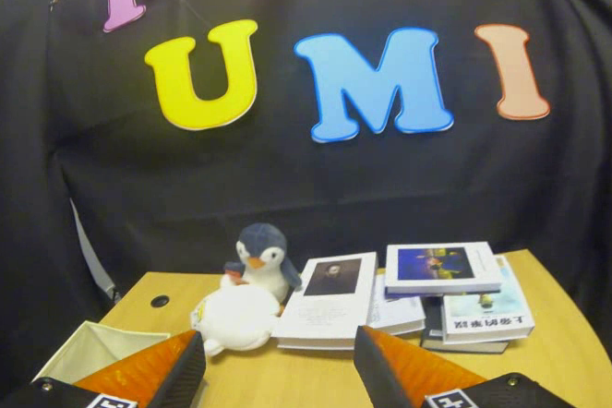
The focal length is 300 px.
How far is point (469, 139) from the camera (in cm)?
61.2
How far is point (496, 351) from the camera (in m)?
0.373
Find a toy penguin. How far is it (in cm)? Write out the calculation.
Location: (267, 270)
Endpoints: (237, 252), (296, 269)
Span in the image = √((296 − 237)² + (269 − 252)²) = 61 px
Physical span ≈ 13.2 cm
Depth = focal length × physical span ÷ span in the image = 300 × 13.2 ÷ 61 = 64.9 cm
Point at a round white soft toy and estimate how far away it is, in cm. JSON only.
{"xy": [234, 314], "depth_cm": 52.3}
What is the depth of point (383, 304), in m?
0.521
